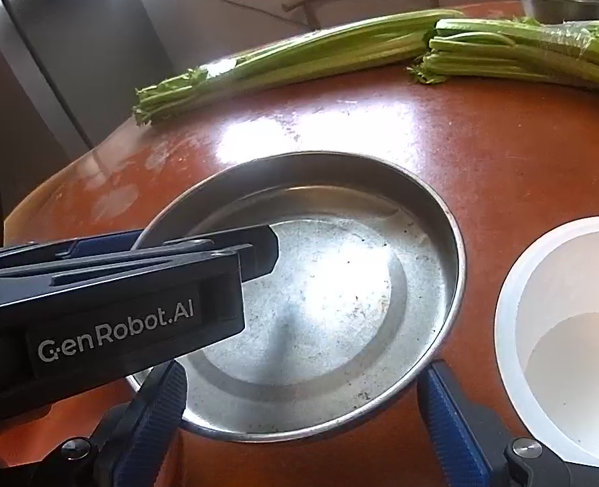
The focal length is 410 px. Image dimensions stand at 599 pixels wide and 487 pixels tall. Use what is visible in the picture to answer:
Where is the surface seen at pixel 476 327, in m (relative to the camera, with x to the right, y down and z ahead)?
(0.085, 0.040, 0.183)

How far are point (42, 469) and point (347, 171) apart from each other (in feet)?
0.51

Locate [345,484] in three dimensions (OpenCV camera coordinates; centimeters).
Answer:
(1.9, 10.0, 15.0)

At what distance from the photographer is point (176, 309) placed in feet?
0.26

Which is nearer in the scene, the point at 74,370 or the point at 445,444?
the point at 74,370

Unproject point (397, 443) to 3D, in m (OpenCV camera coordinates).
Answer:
(0.041, 0.084, 0.157)

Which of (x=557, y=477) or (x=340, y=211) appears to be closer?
(x=557, y=477)

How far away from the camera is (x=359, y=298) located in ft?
0.48

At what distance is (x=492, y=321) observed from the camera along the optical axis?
0.18 meters

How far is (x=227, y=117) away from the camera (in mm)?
439

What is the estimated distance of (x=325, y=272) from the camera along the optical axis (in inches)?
6.22

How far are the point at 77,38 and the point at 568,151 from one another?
1.00 metres

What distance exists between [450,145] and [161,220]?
0.703 ft

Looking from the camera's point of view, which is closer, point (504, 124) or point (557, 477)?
point (557, 477)

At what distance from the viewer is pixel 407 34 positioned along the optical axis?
390 millimetres

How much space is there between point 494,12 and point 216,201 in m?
0.54

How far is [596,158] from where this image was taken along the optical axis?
9.06 inches

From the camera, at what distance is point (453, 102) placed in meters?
0.33

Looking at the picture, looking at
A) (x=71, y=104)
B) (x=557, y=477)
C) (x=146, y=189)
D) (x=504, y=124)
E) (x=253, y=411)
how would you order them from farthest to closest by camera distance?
(x=71, y=104) > (x=146, y=189) > (x=504, y=124) > (x=253, y=411) > (x=557, y=477)

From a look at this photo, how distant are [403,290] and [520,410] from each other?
5.9 centimetres

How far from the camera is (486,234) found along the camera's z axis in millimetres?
220

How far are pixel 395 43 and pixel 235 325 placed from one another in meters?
0.40

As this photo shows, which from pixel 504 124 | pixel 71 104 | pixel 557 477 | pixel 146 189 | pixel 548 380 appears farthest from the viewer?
pixel 71 104
